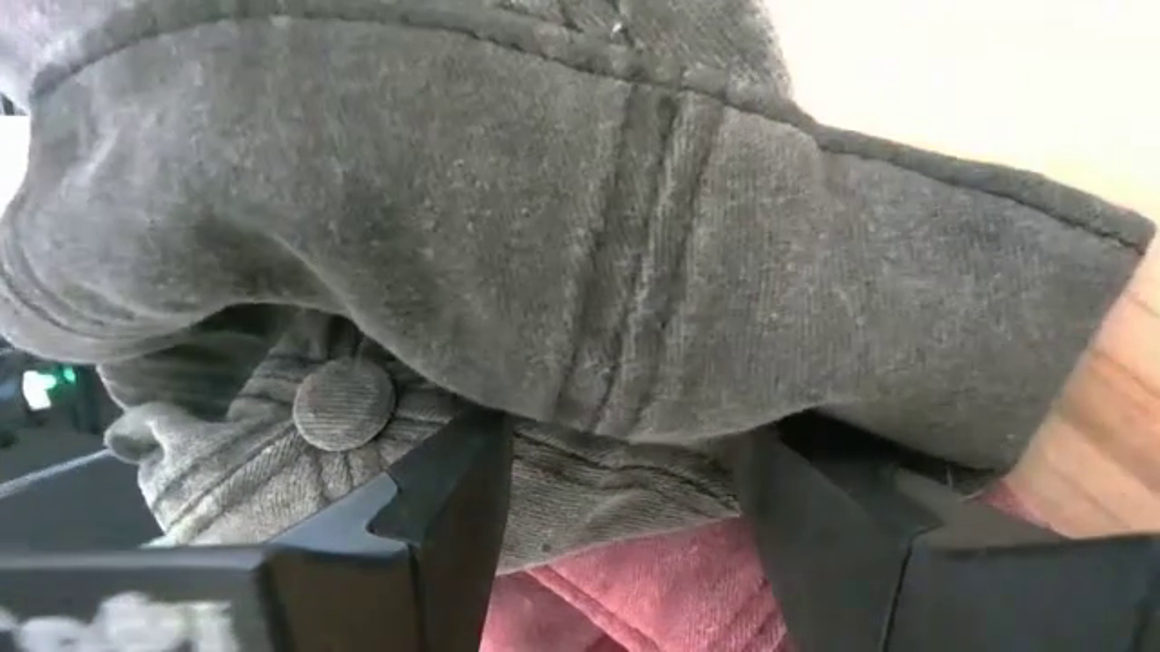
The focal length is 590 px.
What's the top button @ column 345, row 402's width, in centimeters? 1.9 centimeters
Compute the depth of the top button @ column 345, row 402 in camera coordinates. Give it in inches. 4.1 inches
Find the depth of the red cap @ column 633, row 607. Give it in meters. 0.110 meters
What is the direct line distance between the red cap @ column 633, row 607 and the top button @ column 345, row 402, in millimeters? 65 millimeters
